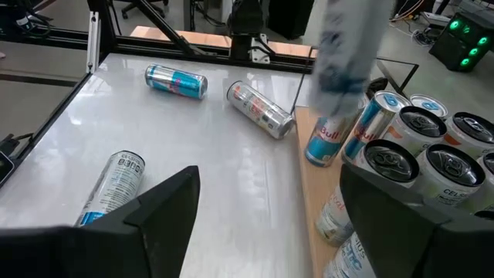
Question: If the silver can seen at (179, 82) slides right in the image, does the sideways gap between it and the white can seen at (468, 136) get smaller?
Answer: Yes.

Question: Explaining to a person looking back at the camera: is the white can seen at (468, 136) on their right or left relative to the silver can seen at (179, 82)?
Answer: Left.

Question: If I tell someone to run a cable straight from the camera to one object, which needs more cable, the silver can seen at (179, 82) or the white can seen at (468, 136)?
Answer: The silver can.

